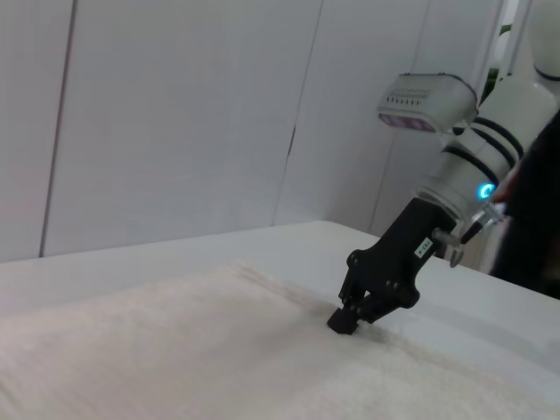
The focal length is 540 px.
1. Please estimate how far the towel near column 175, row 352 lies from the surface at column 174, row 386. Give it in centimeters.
approx 4.8 cm
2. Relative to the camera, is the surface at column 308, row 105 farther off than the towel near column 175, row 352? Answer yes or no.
yes
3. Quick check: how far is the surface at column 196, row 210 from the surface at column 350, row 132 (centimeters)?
The distance is about 37.3 cm.
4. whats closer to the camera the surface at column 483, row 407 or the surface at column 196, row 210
I'd say the surface at column 483, row 407.
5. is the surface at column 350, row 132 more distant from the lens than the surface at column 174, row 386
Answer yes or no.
yes
